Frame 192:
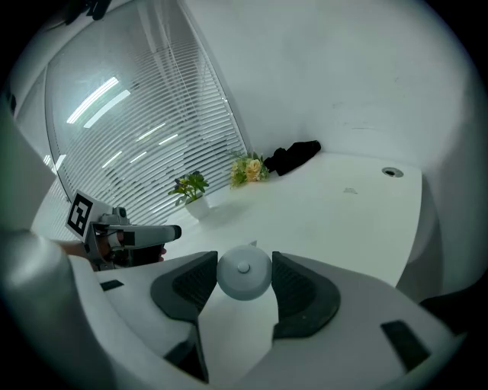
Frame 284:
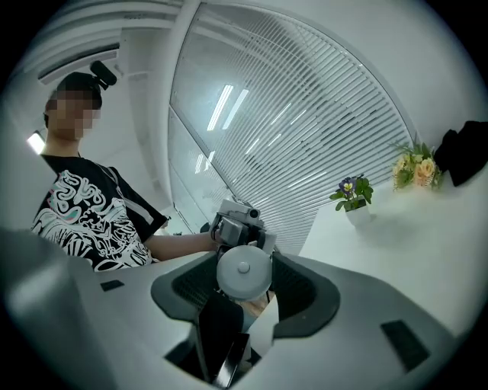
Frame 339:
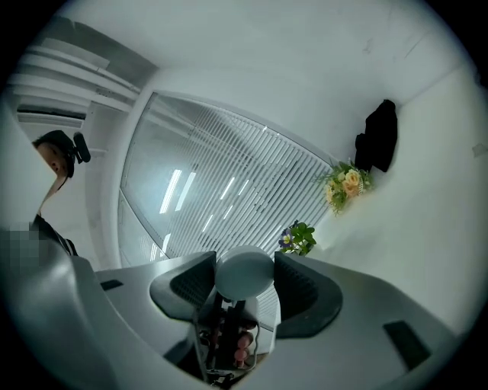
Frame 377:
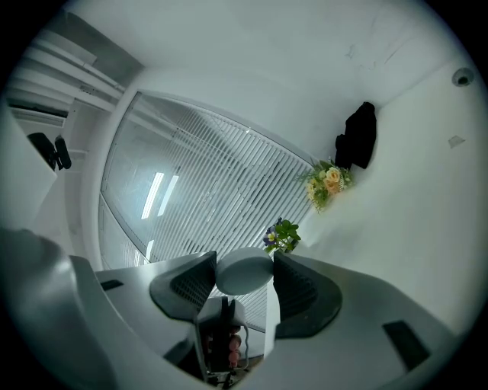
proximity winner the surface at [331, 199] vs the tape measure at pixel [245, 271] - the tape measure at pixel [245, 271]
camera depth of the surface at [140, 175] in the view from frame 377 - 25.5 in
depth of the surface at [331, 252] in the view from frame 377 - 8.7 in
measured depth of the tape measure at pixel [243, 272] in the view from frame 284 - 3.7 in
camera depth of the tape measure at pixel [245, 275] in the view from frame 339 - 3.2 in
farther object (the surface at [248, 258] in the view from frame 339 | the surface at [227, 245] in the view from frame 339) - the surface at [227, 245] in the view from frame 339
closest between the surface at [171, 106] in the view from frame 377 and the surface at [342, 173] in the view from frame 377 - the surface at [342, 173] in the view from frame 377
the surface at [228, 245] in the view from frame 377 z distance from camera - 22.2 in
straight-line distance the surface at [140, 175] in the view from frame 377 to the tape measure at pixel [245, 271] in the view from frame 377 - 37.5 in
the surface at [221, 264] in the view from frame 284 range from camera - 3.9 in
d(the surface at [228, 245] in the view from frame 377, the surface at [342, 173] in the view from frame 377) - 22.3 in
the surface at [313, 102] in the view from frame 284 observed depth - 14.2 in
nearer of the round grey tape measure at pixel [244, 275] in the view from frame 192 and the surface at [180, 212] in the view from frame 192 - the round grey tape measure at pixel [244, 275] in the view from frame 192
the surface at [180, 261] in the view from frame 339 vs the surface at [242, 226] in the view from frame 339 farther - the surface at [242, 226] in the view from frame 339
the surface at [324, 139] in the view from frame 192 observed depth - 17.4 in
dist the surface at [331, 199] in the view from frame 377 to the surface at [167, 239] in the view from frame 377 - 34.4 in
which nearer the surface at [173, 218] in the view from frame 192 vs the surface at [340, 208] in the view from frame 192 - the surface at [340, 208] in the view from frame 192
